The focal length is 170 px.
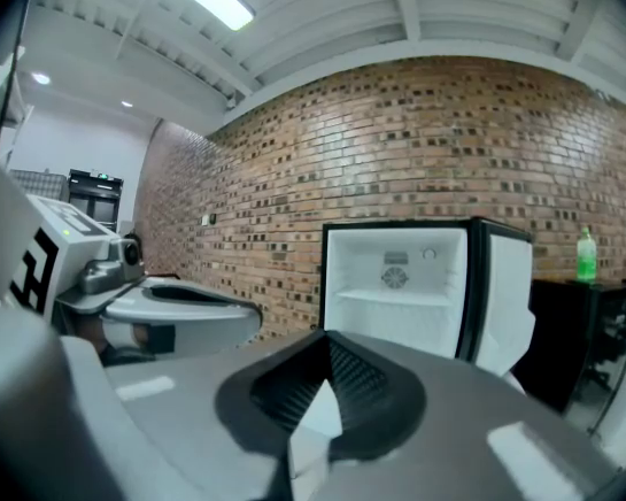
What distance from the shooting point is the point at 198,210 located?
1.703 meters

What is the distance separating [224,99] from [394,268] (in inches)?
95.02

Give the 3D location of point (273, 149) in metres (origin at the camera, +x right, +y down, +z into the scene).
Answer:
(-0.298, -0.743, 1.170)

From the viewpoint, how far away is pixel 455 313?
1.137ft

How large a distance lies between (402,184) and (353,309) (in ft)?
2.084

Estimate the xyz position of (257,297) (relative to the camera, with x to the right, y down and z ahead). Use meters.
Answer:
(-0.397, 0.333, 1.202)

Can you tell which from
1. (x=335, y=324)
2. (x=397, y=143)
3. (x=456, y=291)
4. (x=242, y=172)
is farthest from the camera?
(x=242, y=172)

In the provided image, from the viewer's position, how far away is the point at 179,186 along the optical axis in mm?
2073

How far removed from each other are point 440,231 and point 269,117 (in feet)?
5.022

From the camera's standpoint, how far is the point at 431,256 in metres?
0.538

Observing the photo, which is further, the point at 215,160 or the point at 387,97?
the point at 215,160

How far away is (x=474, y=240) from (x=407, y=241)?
0.287m

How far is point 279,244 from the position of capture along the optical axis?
43.60 inches

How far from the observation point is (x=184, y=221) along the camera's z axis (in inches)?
74.63

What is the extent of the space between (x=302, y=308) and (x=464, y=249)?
0.879m

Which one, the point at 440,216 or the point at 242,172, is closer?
the point at 440,216

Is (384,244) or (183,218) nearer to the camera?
(384,244)

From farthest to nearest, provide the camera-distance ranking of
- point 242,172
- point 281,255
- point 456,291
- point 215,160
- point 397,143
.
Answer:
1. point 215,160
2. point 242,172
3. point 281,255
4. point 397,143
5. point 456,291

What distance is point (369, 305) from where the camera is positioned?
0.652 metres

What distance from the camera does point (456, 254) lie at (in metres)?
0.369

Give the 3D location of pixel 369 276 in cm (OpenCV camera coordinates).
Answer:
(22.0, 10.2, 65.3)

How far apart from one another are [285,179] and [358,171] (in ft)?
1.625

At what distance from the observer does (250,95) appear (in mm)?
1377
